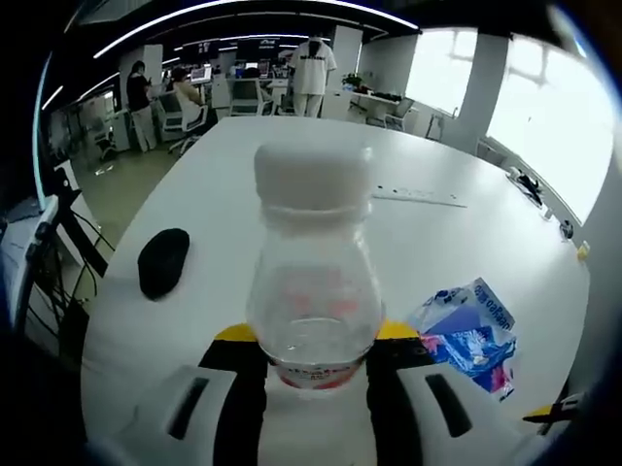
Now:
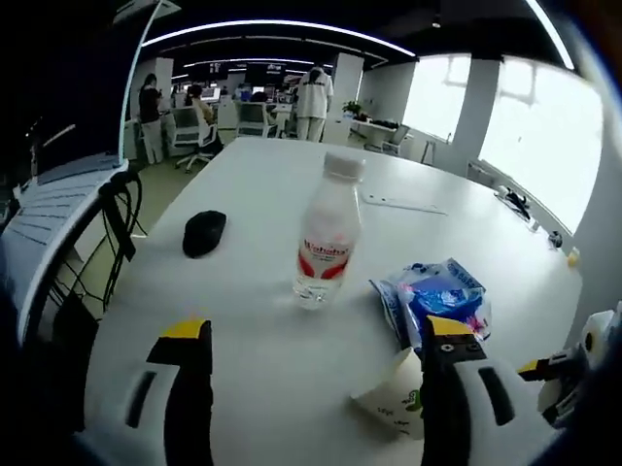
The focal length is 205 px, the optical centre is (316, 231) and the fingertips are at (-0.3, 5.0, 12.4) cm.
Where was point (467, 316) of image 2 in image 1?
[494, 367]
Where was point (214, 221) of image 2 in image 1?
[172, 248]
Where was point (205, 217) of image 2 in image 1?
[160, 244]
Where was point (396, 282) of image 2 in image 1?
[417, 323]
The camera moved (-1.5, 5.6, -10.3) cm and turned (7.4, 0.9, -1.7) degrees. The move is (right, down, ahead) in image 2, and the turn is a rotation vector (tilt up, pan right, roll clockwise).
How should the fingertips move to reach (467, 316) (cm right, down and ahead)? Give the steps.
In image 1: (494, 367)
Lens distortion: too large to triangulate
Estimated depth ≈ 20.0 cm
Right of the camera ≈ 20.1 cm
Down from the camera ≈ 11.3 cm
From the fingertips = (right, down, depth) - fingertips = (20.1, 11.3, 20.0) - (-0.3, 5.0, 12.4) = (20.4, 6.3, 7.6) cm
Between the fingers? no
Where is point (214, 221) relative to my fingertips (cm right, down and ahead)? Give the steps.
In image 1: (172, 248)
Lens distortion: too large to triangulate
Estimated depth ≈ 29.9 cm
Right of the camera ≈ -16.4 cm
Down from the camera ≈ -1.5 cm
From the fingertips = (right, down, depth) - fingertips = (-16.4, -1.5, 29.9) - (-0.3, 5.0, 12.4) = (-16.1, -6.5, 17.5) cm
Between the fingers? no
